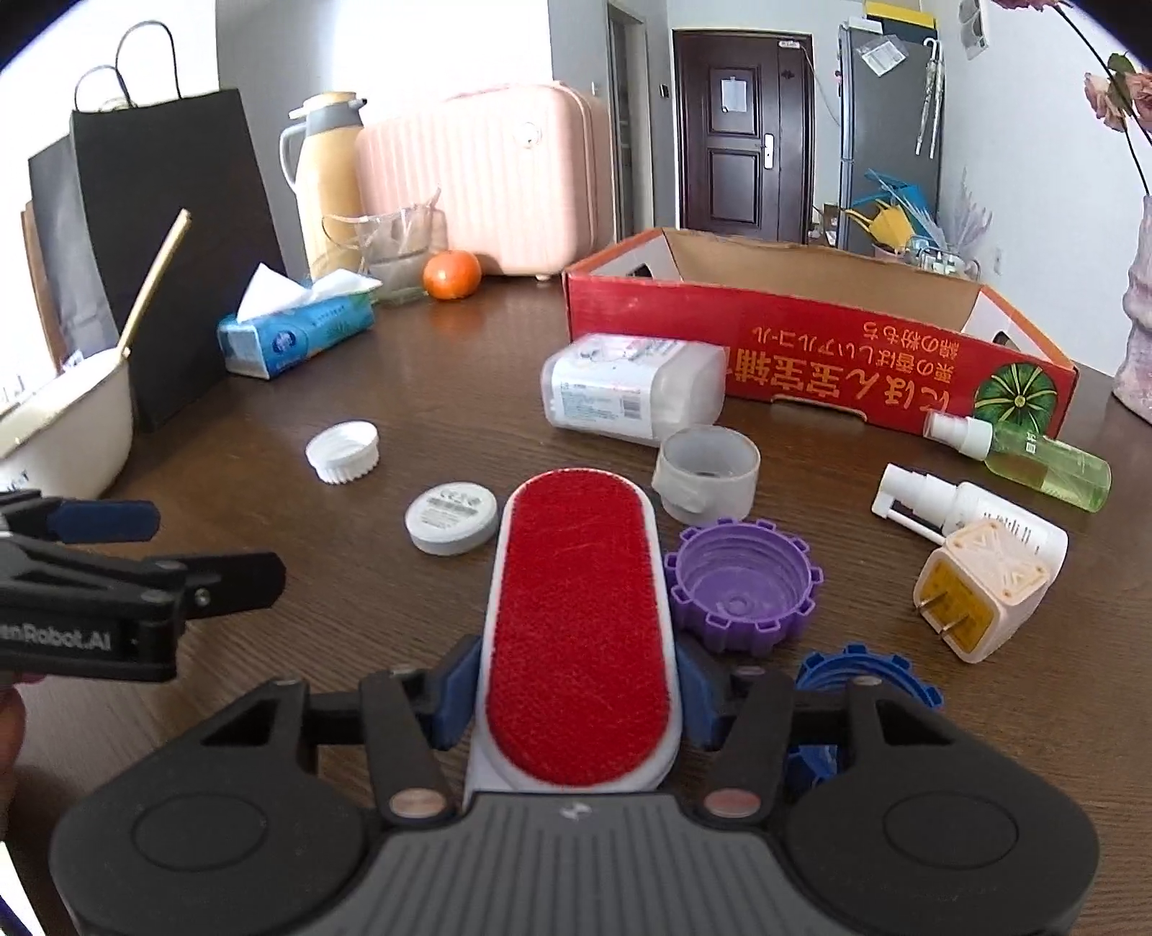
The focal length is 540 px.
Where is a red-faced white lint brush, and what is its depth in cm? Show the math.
Location: (580, 613)
Endpoints: (485, 626), (675, 649)
Apparent size = √((675 - 485)² + (649 - 626)²) = 191 px
Physical size ≈ 4.8 cm
Depth = focal length × physical size / apparent size = 540 × 4.8 / 191 = 13.6 cm
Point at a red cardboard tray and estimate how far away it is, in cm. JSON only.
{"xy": [814, 346], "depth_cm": 26.9}
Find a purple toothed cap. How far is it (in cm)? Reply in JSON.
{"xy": [742, 577], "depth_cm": 17.5}
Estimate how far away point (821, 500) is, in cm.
23.3
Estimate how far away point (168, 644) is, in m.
0.09
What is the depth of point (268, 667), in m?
0.17
